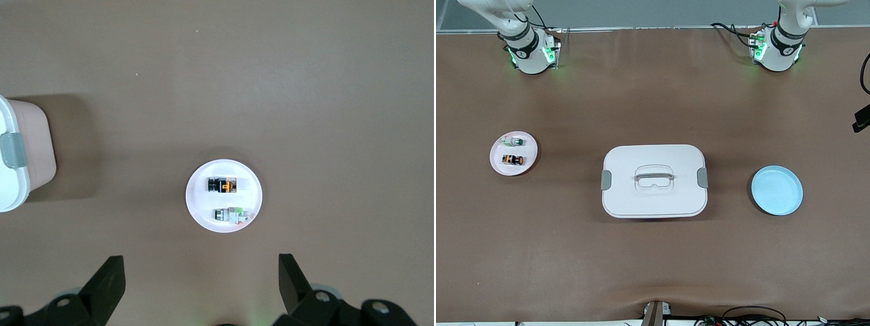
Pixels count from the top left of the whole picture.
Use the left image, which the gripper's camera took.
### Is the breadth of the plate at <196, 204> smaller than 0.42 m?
Yes.

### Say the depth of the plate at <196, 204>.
I'd estimate 25.7 in.

